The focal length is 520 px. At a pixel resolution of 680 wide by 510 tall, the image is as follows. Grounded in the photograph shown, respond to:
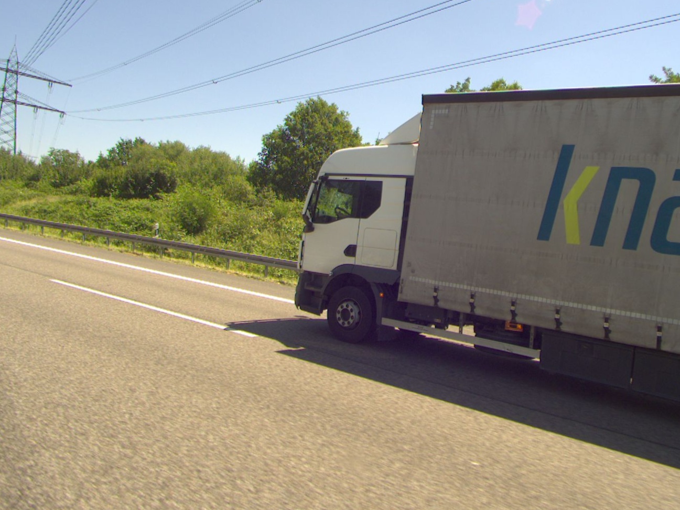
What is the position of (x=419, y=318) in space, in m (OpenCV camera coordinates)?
(1.17, 0.90, 7.50)

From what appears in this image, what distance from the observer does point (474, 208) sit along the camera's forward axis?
6871mm

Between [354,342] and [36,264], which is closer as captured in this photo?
[354,342]

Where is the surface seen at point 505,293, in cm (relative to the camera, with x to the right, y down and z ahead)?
(215, 48, 650)

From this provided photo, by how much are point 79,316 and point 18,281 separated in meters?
3.85

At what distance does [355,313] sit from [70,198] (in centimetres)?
3608

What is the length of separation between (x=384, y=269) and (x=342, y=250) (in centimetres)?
86

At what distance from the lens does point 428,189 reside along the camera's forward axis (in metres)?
7.54

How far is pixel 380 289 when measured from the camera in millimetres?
8233

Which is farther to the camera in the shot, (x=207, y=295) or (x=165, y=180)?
(x=165, y=180)

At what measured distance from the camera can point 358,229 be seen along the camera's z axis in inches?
322

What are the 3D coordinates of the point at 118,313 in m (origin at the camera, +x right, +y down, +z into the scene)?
(-3.50, 0.90, 8.73)

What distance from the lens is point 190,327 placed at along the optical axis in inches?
318

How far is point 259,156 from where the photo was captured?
191 ft

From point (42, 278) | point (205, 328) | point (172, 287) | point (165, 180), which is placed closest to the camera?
point (205, 328)

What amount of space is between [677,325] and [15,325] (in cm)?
791

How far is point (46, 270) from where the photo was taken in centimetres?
1335

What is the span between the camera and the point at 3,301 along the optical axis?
8.63 metres

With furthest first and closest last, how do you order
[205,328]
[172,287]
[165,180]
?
1. [165,180]
2. [172,287]
3. [205,328]

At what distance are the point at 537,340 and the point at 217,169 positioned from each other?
67946mm

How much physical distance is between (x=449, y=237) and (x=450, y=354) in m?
2.06

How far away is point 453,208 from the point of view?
7.20 meters
